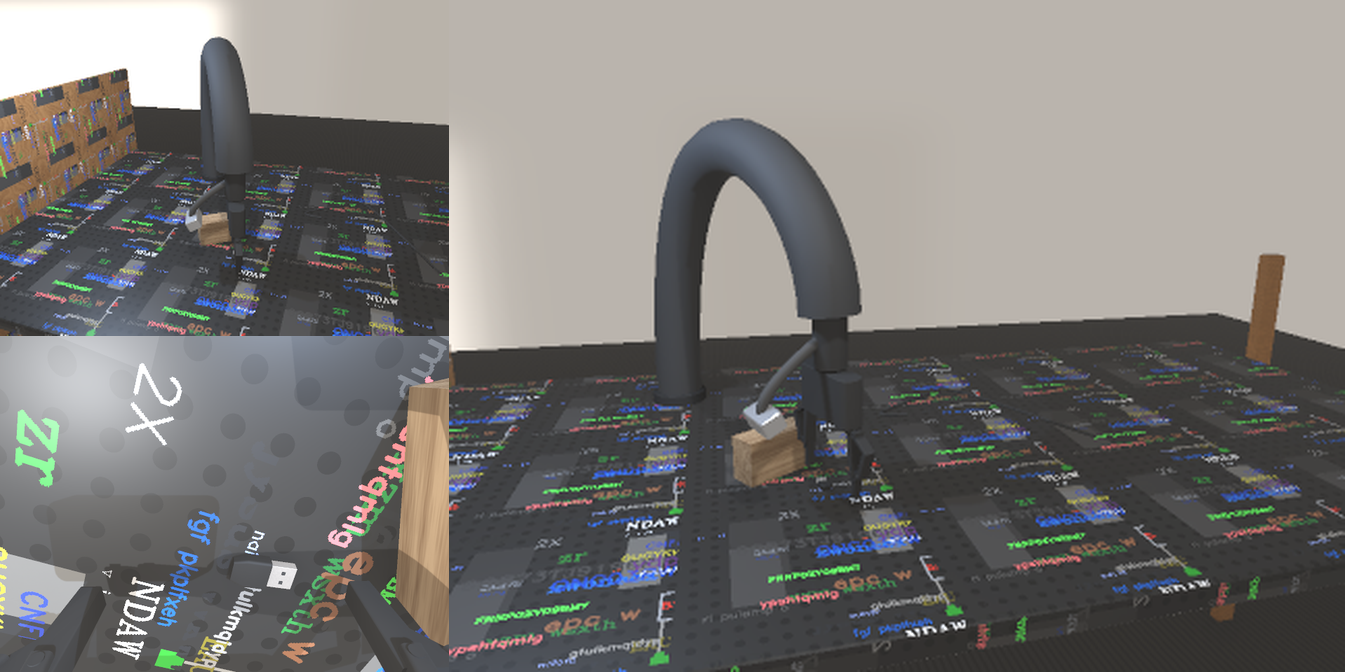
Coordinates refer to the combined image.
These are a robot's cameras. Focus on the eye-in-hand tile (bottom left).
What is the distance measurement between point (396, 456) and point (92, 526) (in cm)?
12.9

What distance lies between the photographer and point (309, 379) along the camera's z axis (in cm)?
9.6

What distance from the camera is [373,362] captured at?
0.310ft

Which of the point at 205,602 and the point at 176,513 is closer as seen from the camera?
the point at 176,513

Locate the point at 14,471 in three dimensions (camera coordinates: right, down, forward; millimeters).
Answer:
(-83, -13, 108)

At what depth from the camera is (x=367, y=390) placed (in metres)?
0.098

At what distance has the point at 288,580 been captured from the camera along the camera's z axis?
0.127 metres

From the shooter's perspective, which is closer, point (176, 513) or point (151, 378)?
point (151, 378)

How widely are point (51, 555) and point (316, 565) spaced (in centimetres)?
12.3

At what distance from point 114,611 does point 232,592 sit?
0.201 ft

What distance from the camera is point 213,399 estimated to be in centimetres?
9.9

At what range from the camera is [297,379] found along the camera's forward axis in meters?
0.096

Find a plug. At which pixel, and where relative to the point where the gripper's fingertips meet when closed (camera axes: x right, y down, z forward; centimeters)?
(262,572), offset (1.6, -0.8, 0.6)

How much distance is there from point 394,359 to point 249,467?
6.2 cm

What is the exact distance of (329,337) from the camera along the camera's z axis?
0.091 meters

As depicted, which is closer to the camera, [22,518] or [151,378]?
[151,378]

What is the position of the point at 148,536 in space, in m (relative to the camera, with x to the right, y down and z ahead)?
(-0.034, 0.015, 0.122)

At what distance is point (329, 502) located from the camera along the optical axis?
117mm
